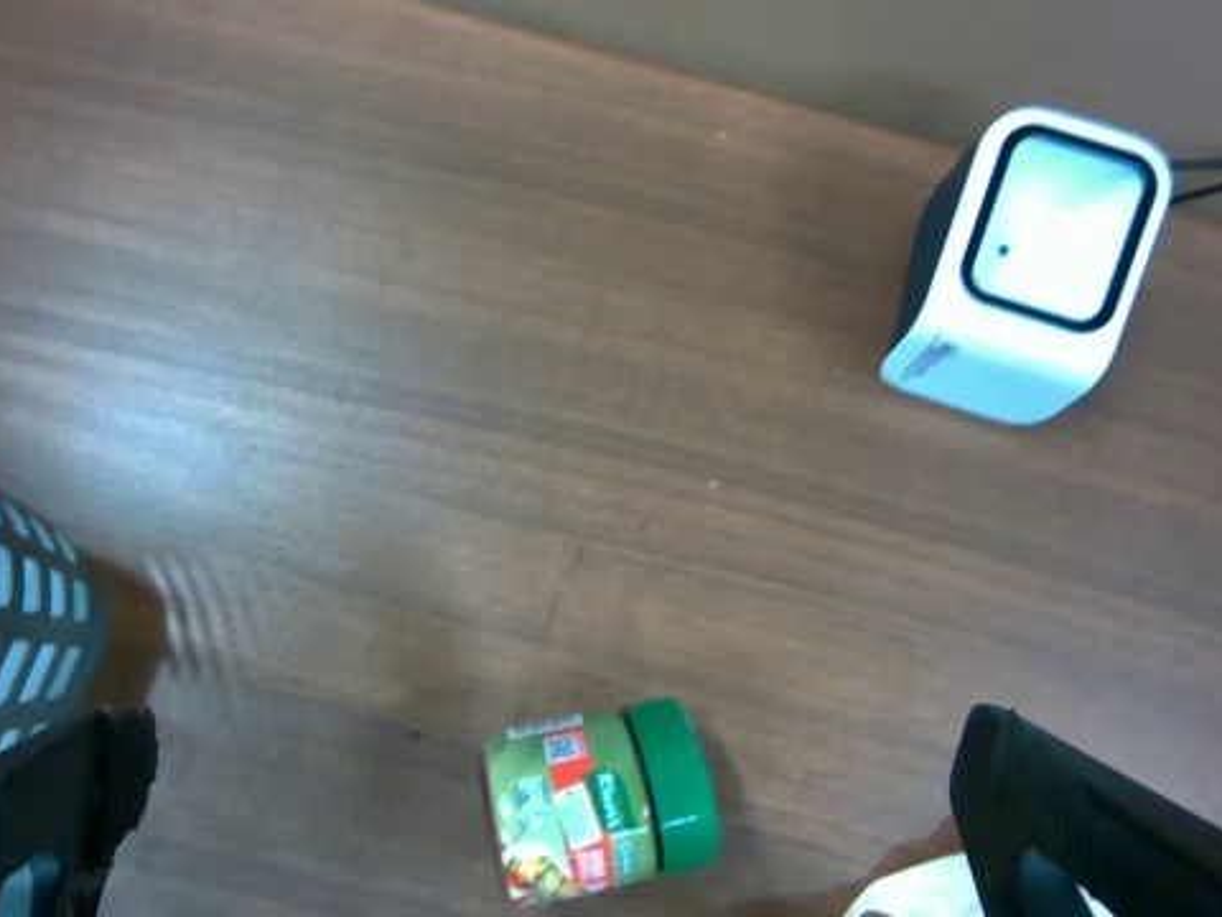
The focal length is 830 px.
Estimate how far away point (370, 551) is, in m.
0.40
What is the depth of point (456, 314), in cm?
43.0
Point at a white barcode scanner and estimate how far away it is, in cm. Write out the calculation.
Location: (1047, 205)
Endpoints: (973, 410), (1079, 118)
Size in pixels = sqrt((1079 - 973)^2 + (410 - 118)^2) = 311 px
Physical size ≈ 13.9 cm
Depth = focal length * physical size / size in pixels = 830 * 13.9 / 311 = 37.1 cm
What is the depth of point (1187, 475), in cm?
42.4
